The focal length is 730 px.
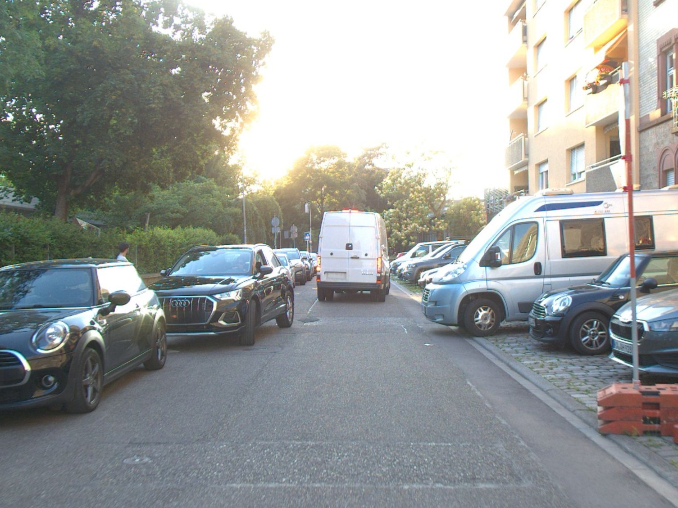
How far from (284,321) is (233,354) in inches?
151

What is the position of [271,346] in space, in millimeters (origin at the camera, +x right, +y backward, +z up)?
(-1043, -11311, -1369)

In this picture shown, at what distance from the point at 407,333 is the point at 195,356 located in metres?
4.26

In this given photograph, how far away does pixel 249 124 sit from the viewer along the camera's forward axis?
2583 cm

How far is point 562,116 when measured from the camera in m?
30.8

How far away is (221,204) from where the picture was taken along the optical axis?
48.6 m

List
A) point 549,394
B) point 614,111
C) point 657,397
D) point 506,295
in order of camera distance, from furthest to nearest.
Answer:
point 614,111
point 506,295
point 549,394
point 657,397

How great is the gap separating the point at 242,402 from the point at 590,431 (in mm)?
3248

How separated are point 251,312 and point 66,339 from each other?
16.3 feet

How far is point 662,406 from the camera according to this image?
19.5ft

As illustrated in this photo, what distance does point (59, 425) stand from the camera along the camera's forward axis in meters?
6.33

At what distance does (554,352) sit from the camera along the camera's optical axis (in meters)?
10.3

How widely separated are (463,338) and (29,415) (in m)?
7.55

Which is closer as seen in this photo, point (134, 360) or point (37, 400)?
point (37, 400)

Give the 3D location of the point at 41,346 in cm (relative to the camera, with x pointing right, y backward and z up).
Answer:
(-265, -655, -79)

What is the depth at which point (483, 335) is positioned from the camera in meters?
12.5

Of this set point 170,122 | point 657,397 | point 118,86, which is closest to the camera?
point 657,397

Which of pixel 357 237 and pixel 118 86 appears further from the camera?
pixel 357 237

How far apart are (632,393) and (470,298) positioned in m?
7.31

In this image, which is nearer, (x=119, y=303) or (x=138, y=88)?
(x=119, y=303)

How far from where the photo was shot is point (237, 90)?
25.1 meters

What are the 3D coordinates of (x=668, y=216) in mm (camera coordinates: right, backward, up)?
(5914, -12900, 639)

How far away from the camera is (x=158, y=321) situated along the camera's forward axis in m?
9.27
